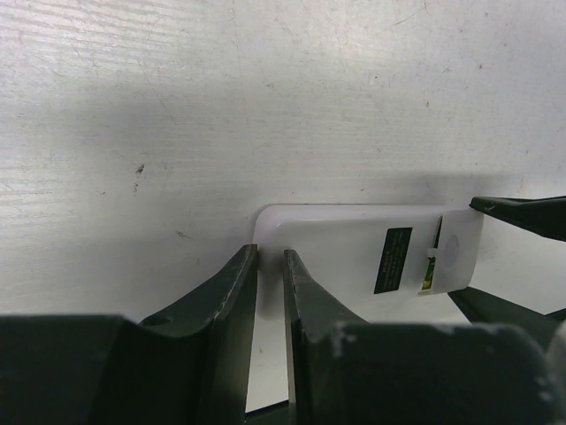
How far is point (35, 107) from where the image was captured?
0.112 metres

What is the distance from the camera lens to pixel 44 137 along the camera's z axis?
116 millimetres

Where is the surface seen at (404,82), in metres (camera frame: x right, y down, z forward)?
(0.060, -0.065, 0.169)

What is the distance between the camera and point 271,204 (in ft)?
0.525

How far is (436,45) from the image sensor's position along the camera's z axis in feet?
0.556

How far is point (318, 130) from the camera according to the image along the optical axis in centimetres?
15.8

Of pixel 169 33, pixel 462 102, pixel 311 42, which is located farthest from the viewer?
pixel 462 102

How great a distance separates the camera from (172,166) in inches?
5.37

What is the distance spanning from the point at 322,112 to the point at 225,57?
48 millimetres

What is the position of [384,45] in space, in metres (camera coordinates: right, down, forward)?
(0.047, -0.078, 0.158)

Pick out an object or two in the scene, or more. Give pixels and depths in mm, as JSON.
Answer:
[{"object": "remote control", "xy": [354, 257], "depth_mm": 169}]

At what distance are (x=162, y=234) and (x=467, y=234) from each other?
0.527 ft

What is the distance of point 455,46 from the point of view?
0.174 m

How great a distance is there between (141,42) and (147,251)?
0.079 metres

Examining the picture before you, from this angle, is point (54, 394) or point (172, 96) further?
point (172, 96)

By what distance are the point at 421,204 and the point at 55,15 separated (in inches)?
7.34

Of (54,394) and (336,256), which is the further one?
(336,256)

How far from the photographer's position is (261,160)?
151mm
